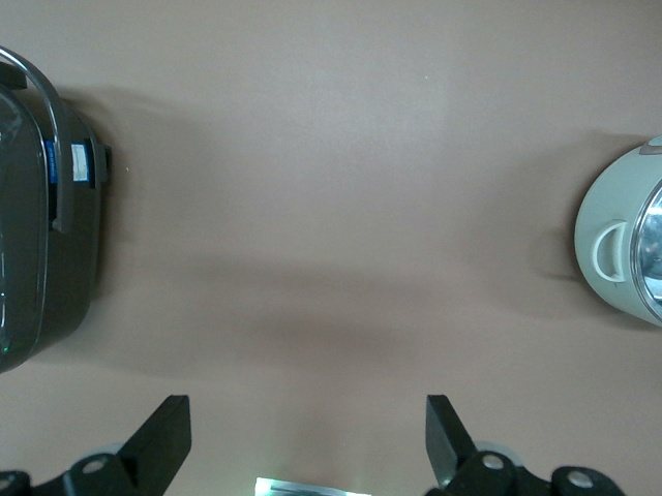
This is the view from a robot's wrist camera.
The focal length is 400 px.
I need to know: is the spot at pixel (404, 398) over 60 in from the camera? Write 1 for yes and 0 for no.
0
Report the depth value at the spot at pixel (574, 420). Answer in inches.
24.8
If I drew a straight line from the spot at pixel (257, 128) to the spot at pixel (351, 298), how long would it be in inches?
11.0
